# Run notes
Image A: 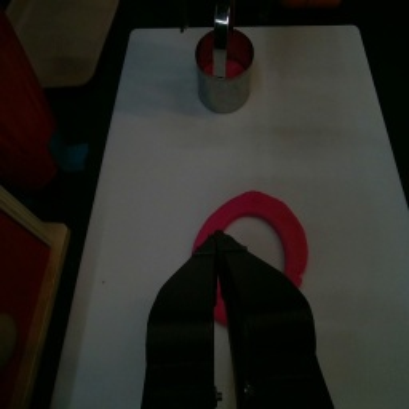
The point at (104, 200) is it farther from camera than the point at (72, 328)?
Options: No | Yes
Yes
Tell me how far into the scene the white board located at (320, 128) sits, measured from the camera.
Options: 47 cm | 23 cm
23 cm
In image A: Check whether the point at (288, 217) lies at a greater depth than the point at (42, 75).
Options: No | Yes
No
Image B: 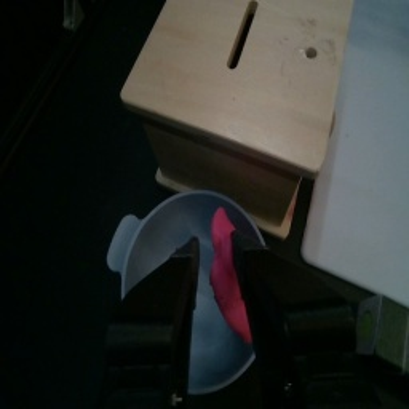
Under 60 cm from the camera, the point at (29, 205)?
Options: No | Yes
Yes
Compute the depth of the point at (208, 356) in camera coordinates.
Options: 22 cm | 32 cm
22 cm
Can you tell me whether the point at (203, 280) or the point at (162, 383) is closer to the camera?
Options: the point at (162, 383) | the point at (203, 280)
the point at (162, 383)
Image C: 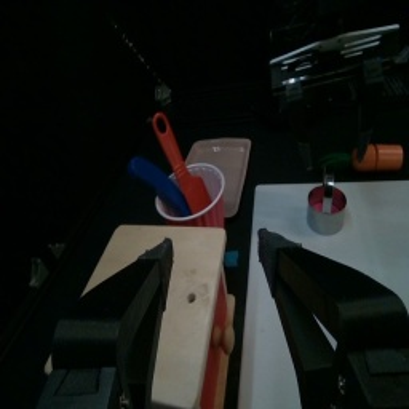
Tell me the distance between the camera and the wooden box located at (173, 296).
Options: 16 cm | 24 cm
24 cm
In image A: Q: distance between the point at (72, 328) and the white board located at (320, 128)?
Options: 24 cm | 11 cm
24 cm
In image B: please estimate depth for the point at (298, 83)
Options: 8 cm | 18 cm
18 cm
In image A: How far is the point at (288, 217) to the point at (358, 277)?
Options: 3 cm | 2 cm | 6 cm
6 cm
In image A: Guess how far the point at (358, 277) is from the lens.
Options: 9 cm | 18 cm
18 cm
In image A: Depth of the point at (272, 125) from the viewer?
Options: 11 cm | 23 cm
23 cm
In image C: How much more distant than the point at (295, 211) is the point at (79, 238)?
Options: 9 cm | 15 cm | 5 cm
9 cm
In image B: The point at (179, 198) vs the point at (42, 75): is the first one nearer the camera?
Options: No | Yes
Yes
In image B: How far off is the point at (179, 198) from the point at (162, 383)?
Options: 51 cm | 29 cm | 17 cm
17 cm
